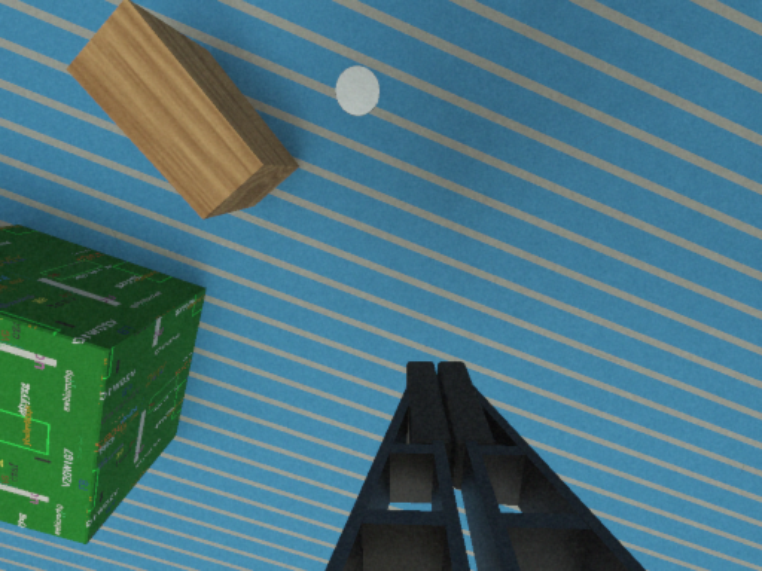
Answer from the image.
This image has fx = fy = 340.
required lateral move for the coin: Left.
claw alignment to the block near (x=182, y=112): Left by 9 centimetres and up by 8 centimetres.
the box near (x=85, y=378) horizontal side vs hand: Left.
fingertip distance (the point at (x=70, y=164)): 22 centimetres.
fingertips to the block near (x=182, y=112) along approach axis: 5 centimetres.
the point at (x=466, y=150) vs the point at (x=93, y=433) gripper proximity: The point at (x=466, y=150).
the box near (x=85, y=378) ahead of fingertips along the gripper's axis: 3 centimetres.
